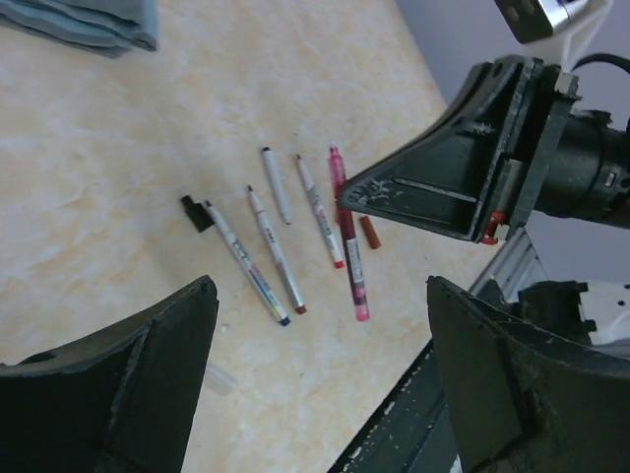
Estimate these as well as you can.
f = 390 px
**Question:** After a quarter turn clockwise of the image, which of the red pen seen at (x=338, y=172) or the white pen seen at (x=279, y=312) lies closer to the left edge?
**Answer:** the white pen

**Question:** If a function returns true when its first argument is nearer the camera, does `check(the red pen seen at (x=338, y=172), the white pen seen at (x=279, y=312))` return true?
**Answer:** yes

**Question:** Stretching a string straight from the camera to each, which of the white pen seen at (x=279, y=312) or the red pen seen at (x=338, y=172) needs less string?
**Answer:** the red pen

